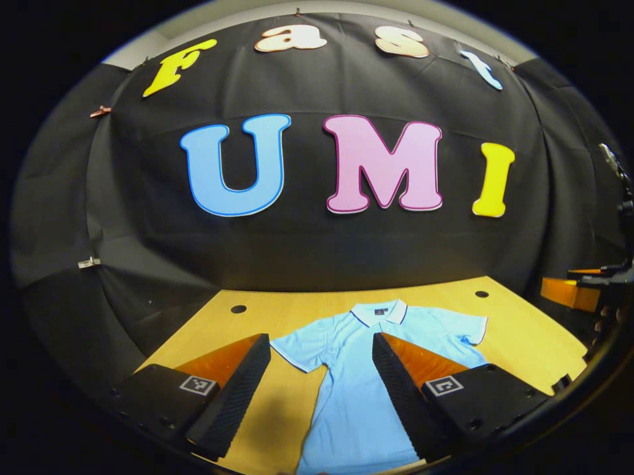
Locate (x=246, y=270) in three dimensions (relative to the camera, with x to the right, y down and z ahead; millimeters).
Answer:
(-235, 123, 671)

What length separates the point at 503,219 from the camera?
0.563 metres

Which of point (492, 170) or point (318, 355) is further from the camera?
point (492, 170)

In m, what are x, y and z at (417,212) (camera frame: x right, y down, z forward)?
(0.291, -0.084, 0.574)

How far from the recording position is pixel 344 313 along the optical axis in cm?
56.9

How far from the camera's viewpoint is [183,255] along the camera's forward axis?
0.627m

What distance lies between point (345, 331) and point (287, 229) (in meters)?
0.349

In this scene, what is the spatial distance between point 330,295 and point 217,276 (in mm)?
401

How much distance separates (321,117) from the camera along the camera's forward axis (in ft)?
1.616

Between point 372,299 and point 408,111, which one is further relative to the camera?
point 372,299

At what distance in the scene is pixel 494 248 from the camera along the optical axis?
60.7cm

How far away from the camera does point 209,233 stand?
1.977 feet

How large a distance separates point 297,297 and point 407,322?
36.1 centimetres

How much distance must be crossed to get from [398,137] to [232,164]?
1.533ft

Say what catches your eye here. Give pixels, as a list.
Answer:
- table [515,330]

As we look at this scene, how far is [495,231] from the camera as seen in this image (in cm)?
58.3

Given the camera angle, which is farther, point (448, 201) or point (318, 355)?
point (448, 201)

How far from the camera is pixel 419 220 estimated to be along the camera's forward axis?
0.583m
